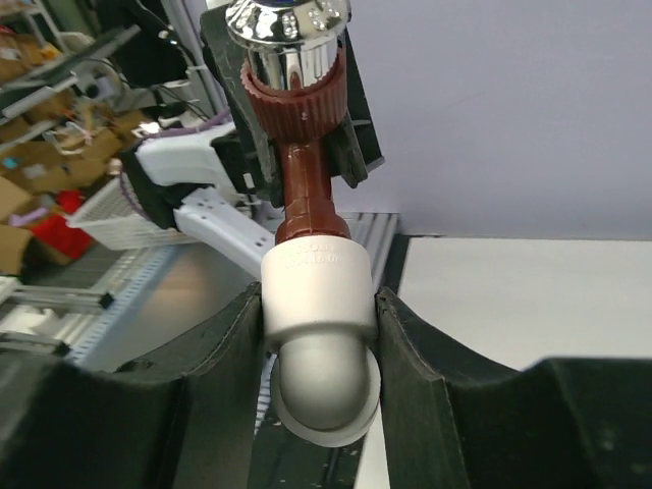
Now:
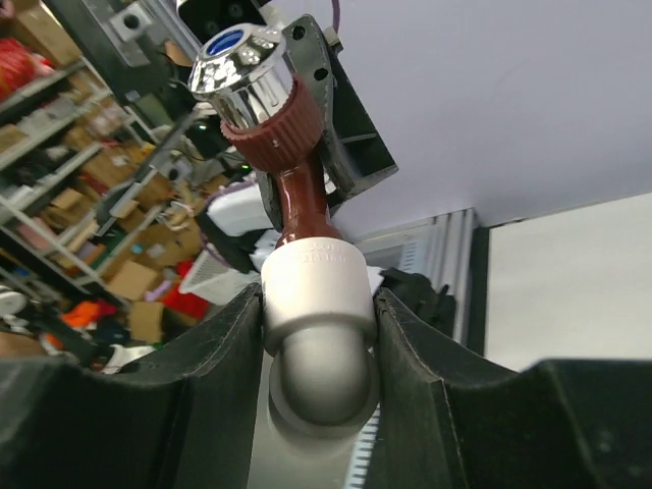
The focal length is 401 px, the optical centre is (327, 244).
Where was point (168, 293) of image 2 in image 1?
[41, 223]
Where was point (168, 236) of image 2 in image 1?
[55, 159]
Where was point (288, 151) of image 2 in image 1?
moved
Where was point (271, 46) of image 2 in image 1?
moved
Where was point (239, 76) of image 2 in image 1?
moved
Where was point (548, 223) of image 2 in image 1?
[462, 245]
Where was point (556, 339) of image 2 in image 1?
hidden
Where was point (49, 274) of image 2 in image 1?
out of view
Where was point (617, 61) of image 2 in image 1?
[555, 120]
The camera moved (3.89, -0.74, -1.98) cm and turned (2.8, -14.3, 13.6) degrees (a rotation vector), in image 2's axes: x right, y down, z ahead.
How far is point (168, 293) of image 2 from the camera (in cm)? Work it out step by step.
Same point in image 1: (41, 223)
Lens distortion: small
Without the rotation = (41, 223) rotated by (-2.8, 14.3, -13.6) degrees = (175, 292)
Parallax in x = 175 - 168 = 7 px, too small to triangulate
Estimated depth ≈ 252.4 cm
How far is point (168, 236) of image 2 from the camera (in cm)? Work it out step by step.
Same point in image 1: (55, 159)
Lens distortion: small
Without the rotation = (55, 159) rotated by (-2.8, 14.3, -13.6) degrees = (174, 235)
Parallax in x = 174 - 168 = 6 px, too small to triangulate
Estimated depth ≈ 300.3 cm
